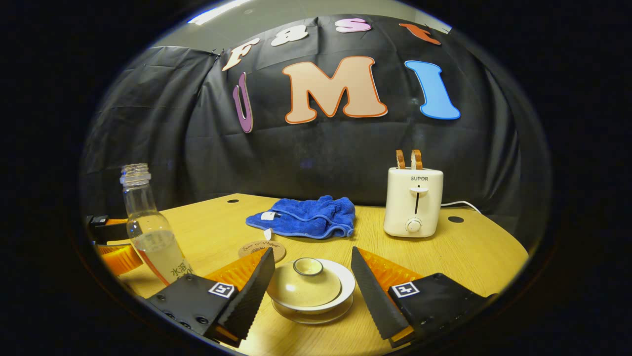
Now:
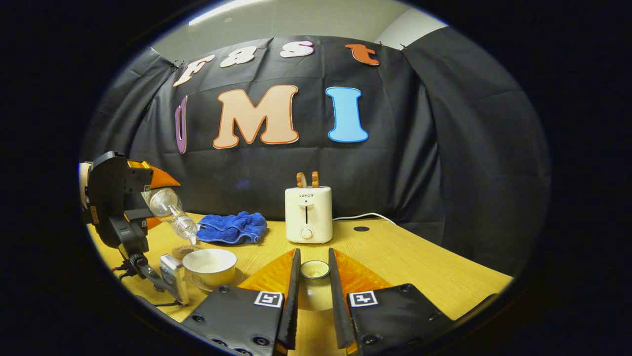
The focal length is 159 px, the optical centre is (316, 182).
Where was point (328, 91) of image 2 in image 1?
[407, 64]
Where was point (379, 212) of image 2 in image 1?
[469, 201]
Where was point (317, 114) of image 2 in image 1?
[403, 87]
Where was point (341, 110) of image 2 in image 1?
[428, 84]
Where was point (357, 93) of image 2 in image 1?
[437, 68]
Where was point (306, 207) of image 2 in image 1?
[418, 194]
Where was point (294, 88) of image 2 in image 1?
[370, 59]
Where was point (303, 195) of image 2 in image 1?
[415, 178]
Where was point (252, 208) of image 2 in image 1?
[334, 191]
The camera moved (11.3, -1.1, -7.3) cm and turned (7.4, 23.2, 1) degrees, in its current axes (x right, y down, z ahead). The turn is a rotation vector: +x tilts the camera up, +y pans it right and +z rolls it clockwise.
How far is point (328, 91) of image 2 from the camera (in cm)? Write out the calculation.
Same point in image 1: (407, 64)
Lens distortion: too large to triangulate
Depth by eye ≈ 64.3 cm
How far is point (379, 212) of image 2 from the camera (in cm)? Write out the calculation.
Same point in image 1: (469, 201)
Lens distortion: too large to triangulate
Depth by eye ≈ 66.6 cm
